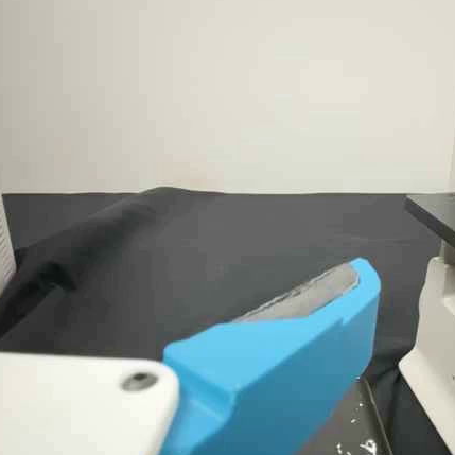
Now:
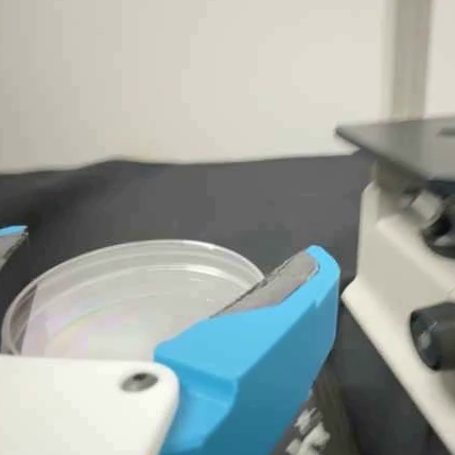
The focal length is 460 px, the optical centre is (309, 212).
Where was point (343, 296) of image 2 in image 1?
[399, 366]
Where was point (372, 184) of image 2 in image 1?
[438, 258]
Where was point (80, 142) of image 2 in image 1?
[134, 168]
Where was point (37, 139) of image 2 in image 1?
[94, 163]
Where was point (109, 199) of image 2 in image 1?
[160, 231]
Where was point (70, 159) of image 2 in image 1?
[123, 184]
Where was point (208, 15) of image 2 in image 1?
[268, 54]
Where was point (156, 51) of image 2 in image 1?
[215, 86]
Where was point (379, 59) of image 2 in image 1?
[433, 104]
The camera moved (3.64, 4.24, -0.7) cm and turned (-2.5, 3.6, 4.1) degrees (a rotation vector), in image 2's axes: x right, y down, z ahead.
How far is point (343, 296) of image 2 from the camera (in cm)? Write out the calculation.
In image 1: (399, 366)
Lens distortion: small
With the camera's turn undone = (399, 366) rotated by (2.5, -3.6, -4.1) degrees = (378, 337)
Disparity in y = 337 − 296 = 41 px
Pixels from centre = 337 − 212 = 125 px
Depth = (focal length × move down − pixels from centre × move ahead) / disparity = (460 × 4.24 − 125 × (-0.7)) / 41 = (1950.4 − (-87.5)) / 41 = 2037.9 / 41 = 49.7 cm
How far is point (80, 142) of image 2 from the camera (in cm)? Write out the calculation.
In image 1: (134, 168)
Lens distortion: small
With the camera's turn undone = (134, 168) rotated by (2.5, -3.6, -4.1) degrees = (96, 160)
Disparity in y = 160 − 142 = 18 px
Pixels from centre = 160 − 212 = -52 px
Depth = (focal length × move down − pixels from centre × move ahead) / disparity = (460 × 4.24 − (-52) × (-0.7)) / 18 = (1950.4 − 36.4) / 18 = 1914 / 18 = 106.3 cm
